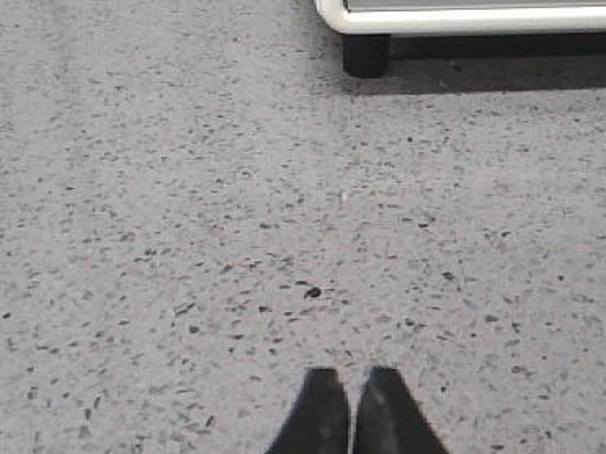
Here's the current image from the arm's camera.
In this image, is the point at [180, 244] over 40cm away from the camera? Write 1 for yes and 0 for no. 0
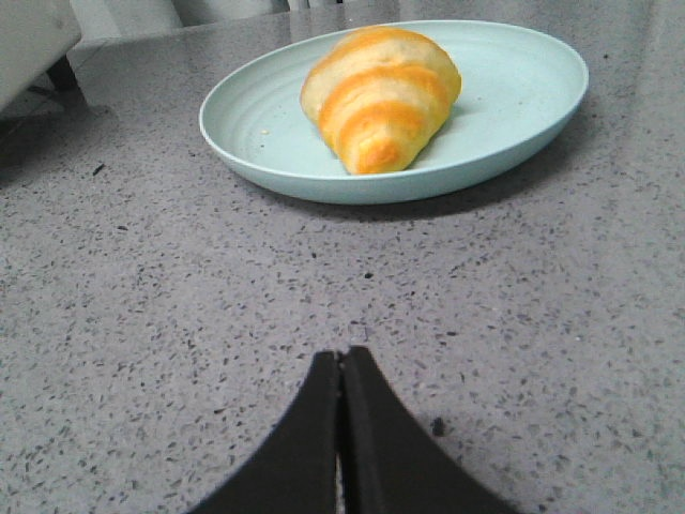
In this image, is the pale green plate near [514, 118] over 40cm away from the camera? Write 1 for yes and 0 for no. 0
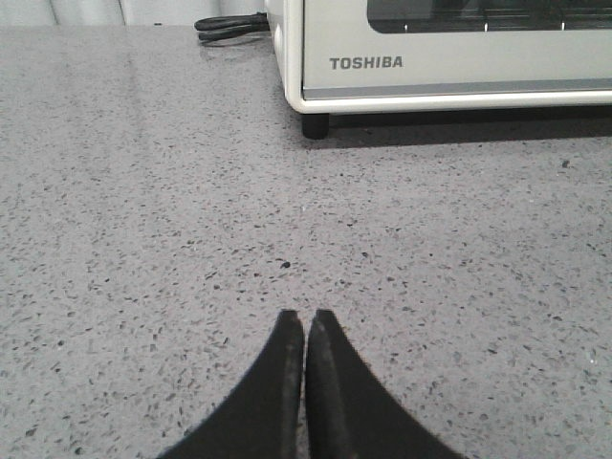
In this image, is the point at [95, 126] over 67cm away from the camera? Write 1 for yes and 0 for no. 0
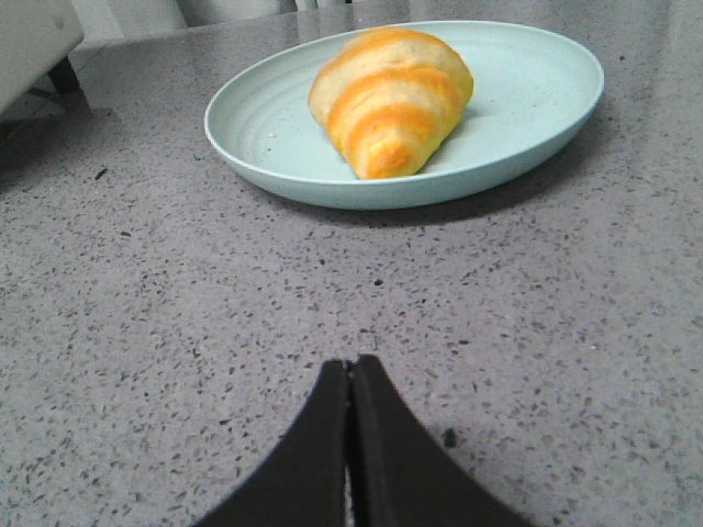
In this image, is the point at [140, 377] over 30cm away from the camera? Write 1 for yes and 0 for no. 0
